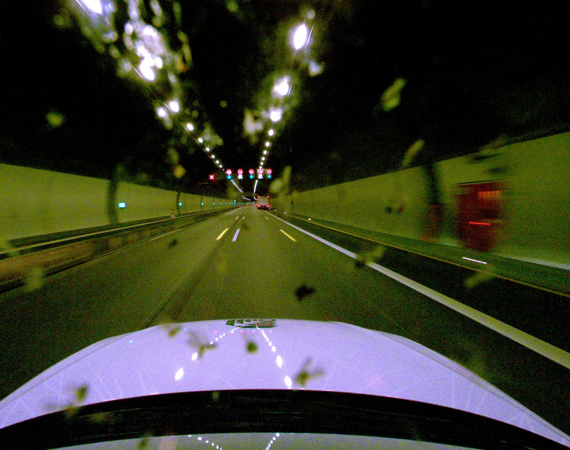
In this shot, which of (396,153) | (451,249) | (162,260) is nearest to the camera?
(162,260)

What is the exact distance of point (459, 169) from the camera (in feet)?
36.0

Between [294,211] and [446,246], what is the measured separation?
37.2 metres

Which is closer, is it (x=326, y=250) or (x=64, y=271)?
(x=64, y=271)

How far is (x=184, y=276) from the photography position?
6.43 metres

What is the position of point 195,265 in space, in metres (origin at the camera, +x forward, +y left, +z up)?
(7.56, 2.27, -0.99)

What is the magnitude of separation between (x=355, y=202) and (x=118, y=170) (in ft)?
53.6

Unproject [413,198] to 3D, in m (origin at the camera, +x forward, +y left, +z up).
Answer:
(14.09, -5.44, 1.16)

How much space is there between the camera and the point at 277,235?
49.7 ft

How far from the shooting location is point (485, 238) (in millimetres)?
10146

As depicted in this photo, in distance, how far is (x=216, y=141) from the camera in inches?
1206

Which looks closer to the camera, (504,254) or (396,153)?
(504,254)

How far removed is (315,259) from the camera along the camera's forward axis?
866cm

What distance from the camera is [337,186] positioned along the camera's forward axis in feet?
81.6

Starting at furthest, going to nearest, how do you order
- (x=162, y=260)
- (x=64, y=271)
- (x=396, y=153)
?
(x=396, y=153) > (x=162, y=260) > (x=64, y=271)

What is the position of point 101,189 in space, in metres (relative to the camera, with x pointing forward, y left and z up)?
(18.58, 11.99, 2.26)

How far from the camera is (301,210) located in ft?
139

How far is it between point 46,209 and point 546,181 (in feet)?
60.3

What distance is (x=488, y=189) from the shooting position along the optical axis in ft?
32.5

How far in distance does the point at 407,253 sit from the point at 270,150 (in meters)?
25.3

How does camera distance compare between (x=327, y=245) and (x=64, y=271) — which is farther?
(x=327, y=245)

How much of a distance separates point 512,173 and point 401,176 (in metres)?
5.88

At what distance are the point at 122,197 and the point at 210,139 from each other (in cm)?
1053
